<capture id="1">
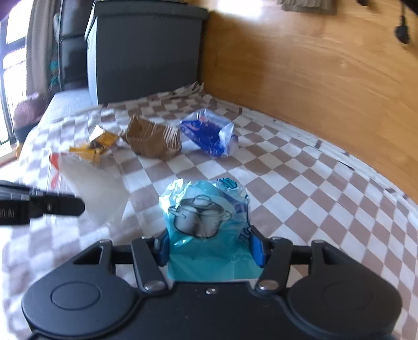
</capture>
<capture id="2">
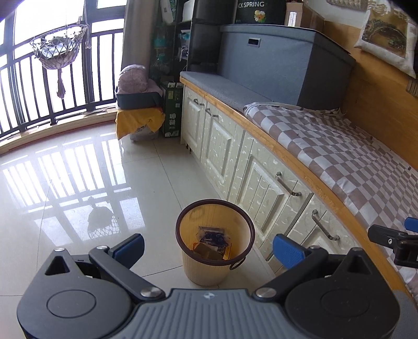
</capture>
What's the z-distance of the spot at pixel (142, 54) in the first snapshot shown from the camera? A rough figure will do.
The depth is 18 inches.

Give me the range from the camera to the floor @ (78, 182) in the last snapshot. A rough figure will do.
Maybe 40 inches.

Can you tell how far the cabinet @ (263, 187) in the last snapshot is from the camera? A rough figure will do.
Close to 26 inches.

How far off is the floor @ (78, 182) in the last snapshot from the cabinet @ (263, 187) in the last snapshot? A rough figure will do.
About 42 inches apart.

